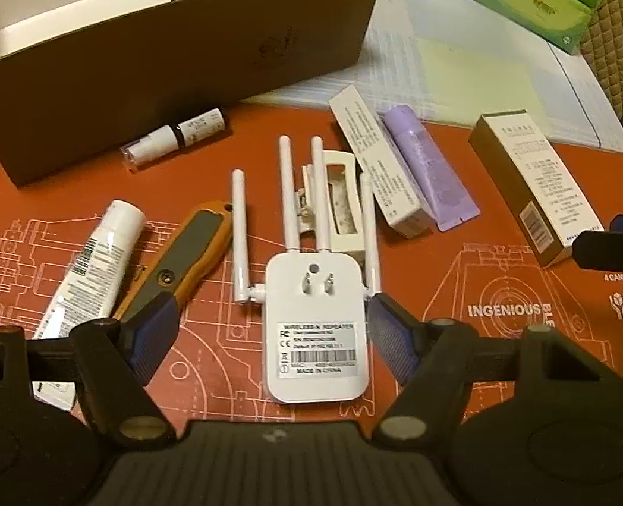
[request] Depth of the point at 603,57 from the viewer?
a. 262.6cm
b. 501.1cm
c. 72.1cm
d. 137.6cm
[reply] c. 72.1cm
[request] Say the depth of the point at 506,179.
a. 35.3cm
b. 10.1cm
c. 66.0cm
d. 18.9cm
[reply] a. 35.3cm
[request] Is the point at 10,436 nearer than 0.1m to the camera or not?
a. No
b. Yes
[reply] b. Yes
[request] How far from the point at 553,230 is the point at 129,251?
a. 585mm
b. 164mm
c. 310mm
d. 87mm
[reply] c. 310mm
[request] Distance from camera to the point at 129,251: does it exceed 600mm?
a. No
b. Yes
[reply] a. No
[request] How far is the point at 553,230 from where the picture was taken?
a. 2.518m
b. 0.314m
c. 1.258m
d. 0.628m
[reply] b. 0.314m
